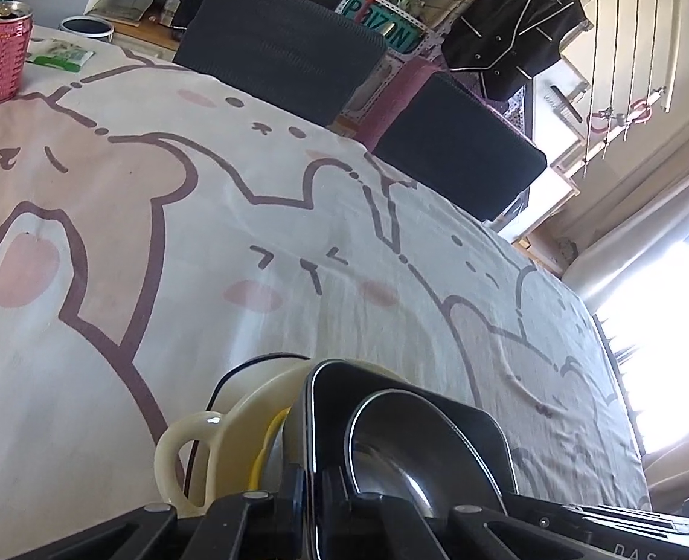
Q: Is the surface at (x=272, y=72) further away from the camera than the table at pixel (x=75, y=304)? Answer yes or no.
A: Yes.
Q: Is the surface at (x=613, y=342) further away from the camera than the dark square dish at pixel (x=473, y=424)? Answer yes or no.
A: Yes.
Q: Is the surface at (x=364, y=506) further away from the camera than the surface at (x=135, y=151)? Answer yes or no.
A: No.
Q: distance between the table at pixel (x=75, y=304) and the dark square dish at pixel (x=473, y=424)? Answer in a sentence.
A: The distance from the table at pixel (x=75, y=304) to the dark square dish at pixel (x=473, y=424) is 9.9 in.
Q: Less than 43 in between the lens and the surface at (x=551, y=148)? Answer yes or no.
A: No.
Q: Let me check the distance from the surface at (x=613, y=342) to the surface at (x=135, y=151). Answer in a sentence.
A: The segment joining the surface at (x=613, y=342) and the surface at (x=135, y=151) has a length of 126.7 in.
Q: Please verify whether the lens is less than 40 in from the surface at (x=668, y=350). Answer yes or no.
A: No.
Q: Estimate the true distance between the surface at (x=364, y=506) and the surface at (x=272, y=72). Answer in a sentence.
A: The vector from the surface at (x=364, y=506) to the surface at (x=272, y=72) has a length of 37.9 in.
